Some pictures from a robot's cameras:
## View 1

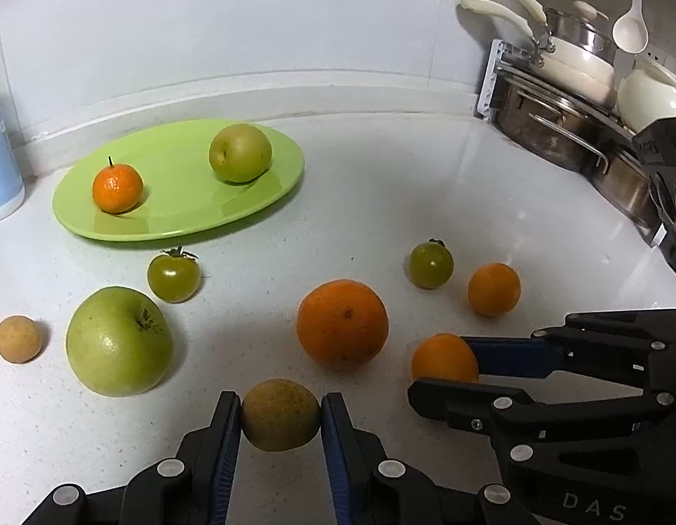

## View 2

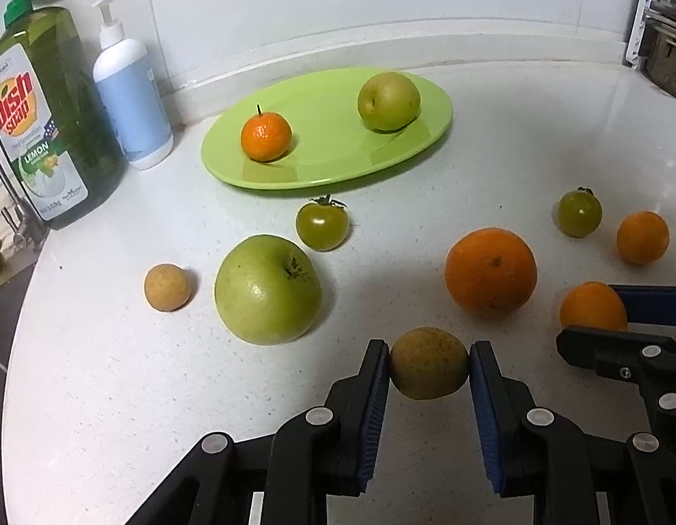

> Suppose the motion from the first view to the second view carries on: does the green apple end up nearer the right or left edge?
Right
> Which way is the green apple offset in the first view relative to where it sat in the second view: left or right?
Left
